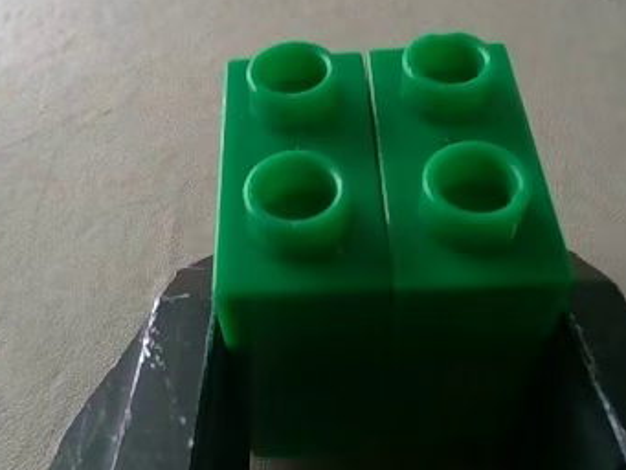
what depth is pixel (327, 364) at
Tell me briefly.
Estimated at 2.9 inches.
checking depth order, pixel (201, 272) or pixel (268, 10) nearer the camera? Tell me briefly.
That's pixel (201, 272).
please estimate depth for pixel (375, 428)
Tell me briefly.
It's about 3.2 inches away.
Range to pixel (235, 362)? Tell me briefly.
2.9 inches.
Let me know the depth of pixel (237, 388). Tell me briefly.
It's roughly 3.0 inches from the lens.
